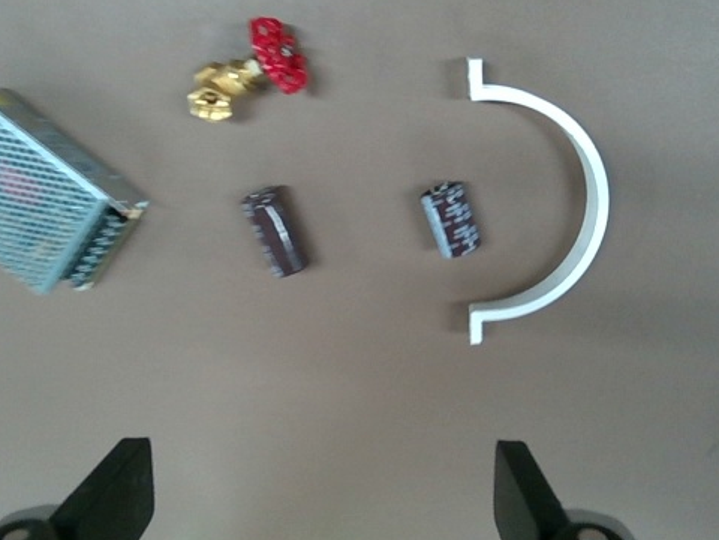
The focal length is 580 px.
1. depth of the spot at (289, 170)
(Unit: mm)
419
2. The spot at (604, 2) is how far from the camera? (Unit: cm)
36.3
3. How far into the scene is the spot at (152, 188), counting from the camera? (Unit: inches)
17.1
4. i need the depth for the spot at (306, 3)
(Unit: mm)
379
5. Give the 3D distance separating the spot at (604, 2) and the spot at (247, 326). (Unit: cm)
34.3
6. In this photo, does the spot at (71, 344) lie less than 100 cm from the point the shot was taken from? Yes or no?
Yes
